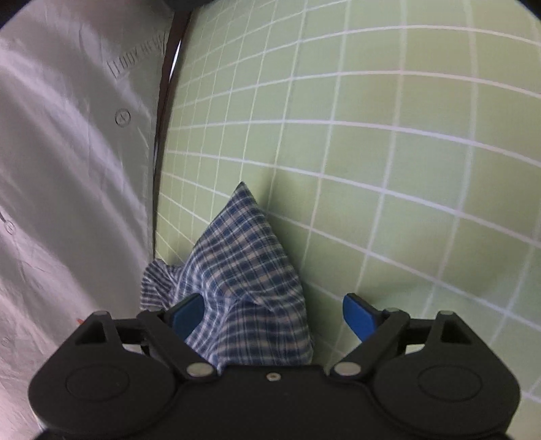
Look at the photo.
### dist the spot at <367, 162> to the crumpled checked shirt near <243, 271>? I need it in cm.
10.3 centimeters

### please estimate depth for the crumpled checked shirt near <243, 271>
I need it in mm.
163 millimeters

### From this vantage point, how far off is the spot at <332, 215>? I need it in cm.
15.9 centimeters

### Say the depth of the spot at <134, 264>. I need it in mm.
439 millimeters

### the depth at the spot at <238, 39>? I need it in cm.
23.3 centimeters

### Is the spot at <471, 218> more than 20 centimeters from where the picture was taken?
nope

